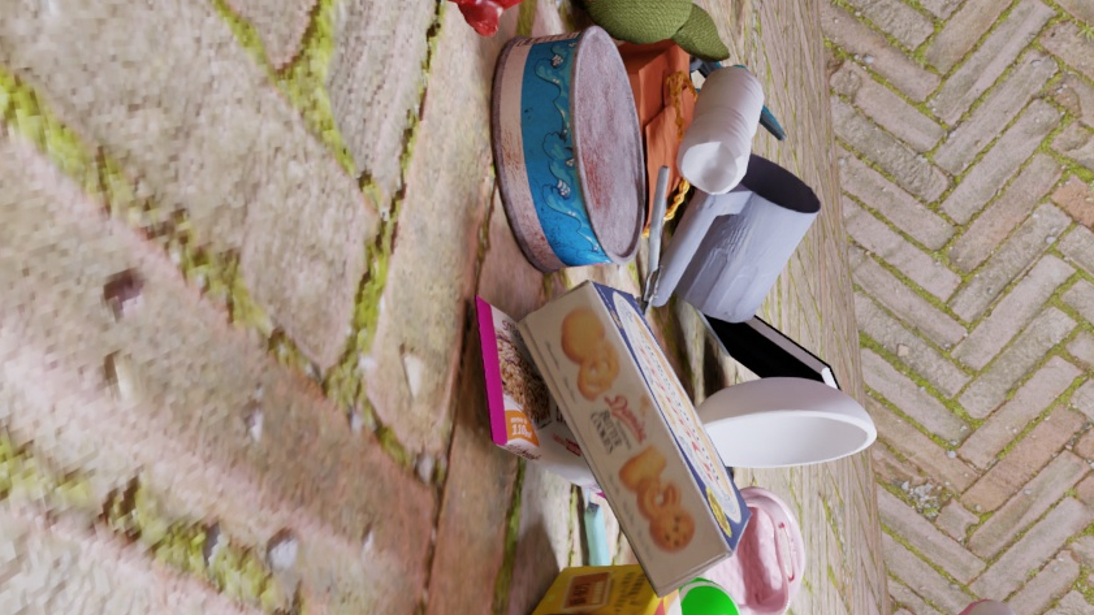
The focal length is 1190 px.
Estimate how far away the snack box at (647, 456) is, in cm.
60.8
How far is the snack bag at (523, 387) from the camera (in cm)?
61.1
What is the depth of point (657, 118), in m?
0.786
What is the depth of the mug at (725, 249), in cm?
87.6
